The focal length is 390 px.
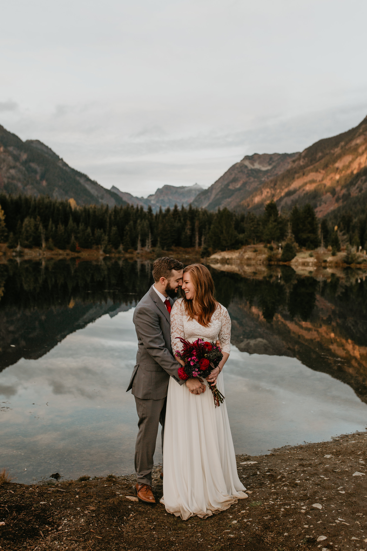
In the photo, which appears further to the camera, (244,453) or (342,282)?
(342,282)

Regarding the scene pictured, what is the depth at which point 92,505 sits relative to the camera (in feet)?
16.8

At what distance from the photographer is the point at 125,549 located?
4.26 metres

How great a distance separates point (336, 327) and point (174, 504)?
17.9 metres

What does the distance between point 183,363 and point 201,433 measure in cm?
95

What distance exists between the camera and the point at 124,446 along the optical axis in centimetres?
778

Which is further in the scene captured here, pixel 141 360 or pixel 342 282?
pixel 342 282

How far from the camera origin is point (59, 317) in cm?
2141

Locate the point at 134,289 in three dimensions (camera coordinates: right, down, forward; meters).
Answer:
(-4.36, 1.27, 34.47)

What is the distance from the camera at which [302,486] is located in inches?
226

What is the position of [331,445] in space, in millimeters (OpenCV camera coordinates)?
(2990, 3427, 7762)

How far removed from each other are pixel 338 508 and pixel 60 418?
638cm

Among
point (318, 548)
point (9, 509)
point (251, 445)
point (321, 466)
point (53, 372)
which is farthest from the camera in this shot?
point (53, 372)

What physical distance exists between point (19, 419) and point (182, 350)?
576 centimetres

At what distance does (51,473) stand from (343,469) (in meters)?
4.90

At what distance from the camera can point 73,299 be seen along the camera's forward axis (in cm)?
2758

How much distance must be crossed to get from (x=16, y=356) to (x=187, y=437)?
10.9 m

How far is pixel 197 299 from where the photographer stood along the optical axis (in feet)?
17.0

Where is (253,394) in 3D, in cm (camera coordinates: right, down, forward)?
(202, 342, 1108)

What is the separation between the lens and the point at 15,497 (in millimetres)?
5199

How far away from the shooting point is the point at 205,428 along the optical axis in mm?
5219

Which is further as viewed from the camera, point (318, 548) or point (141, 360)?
point (141, 360)

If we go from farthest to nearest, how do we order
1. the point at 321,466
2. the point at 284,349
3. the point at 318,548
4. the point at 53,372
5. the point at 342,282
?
the point at 342,282, the point at 284,349, the point at 53,372, the point at 321,466, the point at 318,548
